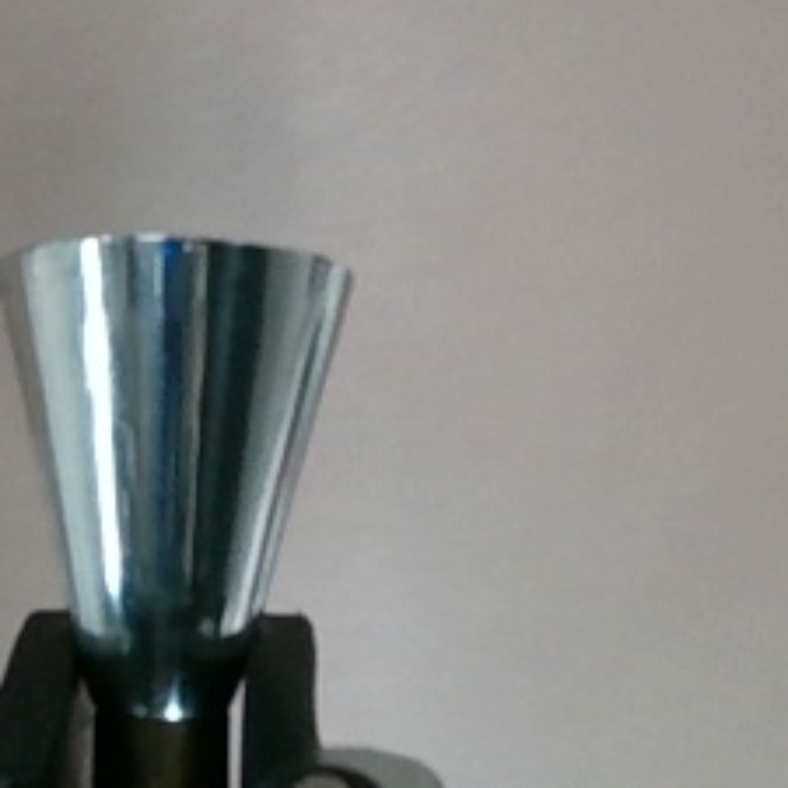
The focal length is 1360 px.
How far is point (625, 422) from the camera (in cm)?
48.3
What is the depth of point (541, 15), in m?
0.372
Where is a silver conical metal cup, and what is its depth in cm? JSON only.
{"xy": [173, 351], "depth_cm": 13.8}
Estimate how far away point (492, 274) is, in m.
0.433
